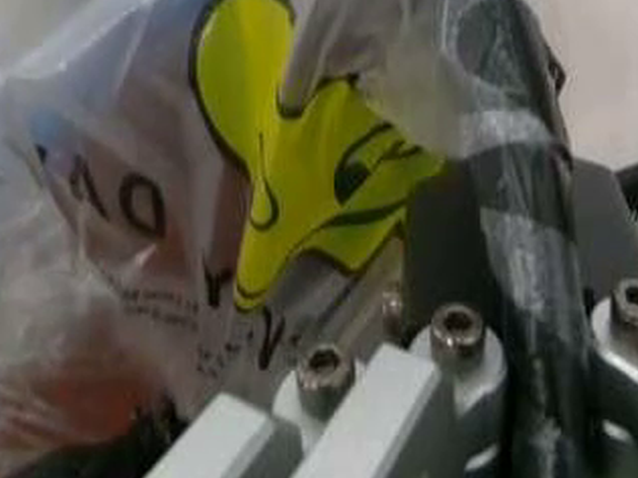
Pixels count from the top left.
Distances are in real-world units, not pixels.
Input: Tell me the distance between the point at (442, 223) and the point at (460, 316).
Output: about 2.0 centimeters
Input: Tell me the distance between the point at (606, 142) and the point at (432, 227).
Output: about 40.5 centimeters
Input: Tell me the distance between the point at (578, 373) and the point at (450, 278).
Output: about 2.1 centimeters
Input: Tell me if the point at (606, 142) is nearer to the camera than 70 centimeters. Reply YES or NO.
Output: YES
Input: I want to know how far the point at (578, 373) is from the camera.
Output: about 8.5 centimeters
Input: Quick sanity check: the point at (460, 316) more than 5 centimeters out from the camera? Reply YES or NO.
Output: YES
